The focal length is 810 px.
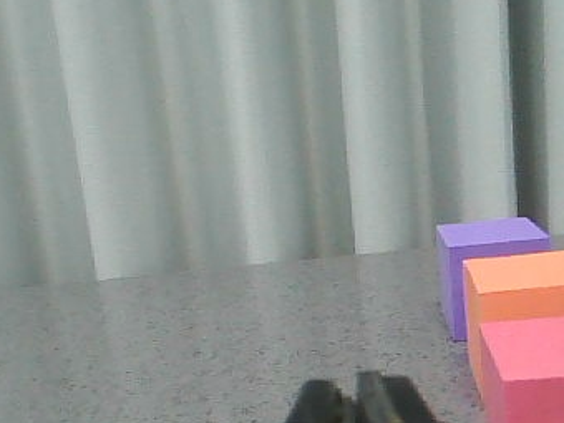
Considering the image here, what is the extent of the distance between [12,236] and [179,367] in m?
0.322

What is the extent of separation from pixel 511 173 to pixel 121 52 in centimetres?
35.1

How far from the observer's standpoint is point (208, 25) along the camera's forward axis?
710 mm

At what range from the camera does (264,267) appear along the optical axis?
0.706 meters

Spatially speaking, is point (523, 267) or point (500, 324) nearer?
point (500, 324)

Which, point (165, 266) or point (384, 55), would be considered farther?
point (165, 266)

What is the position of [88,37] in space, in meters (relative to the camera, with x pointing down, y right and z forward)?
(-0.144, -0.159, 0.703)

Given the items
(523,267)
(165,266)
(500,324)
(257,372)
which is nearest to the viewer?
(500,324)

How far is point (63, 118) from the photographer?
2.401ft

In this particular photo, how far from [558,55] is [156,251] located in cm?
39.1

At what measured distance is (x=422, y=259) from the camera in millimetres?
675

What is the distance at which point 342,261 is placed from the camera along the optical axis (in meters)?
0.700

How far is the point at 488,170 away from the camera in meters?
0.704

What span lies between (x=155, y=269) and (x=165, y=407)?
31.6 cm

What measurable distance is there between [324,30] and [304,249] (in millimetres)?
195

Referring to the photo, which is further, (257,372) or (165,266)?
(165,266)

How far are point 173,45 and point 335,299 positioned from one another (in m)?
0.279

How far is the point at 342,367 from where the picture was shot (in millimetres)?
464

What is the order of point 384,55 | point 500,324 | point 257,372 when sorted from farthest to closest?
1. point 384,55
2. point 257,372
3. point 500,324

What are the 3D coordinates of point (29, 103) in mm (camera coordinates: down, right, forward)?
(-93, -219, 740)

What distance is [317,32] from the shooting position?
714 millimetres

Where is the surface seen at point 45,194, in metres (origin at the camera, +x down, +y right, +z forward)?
(-0.014, -0.210, 0.755)

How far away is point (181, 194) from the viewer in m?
0.749
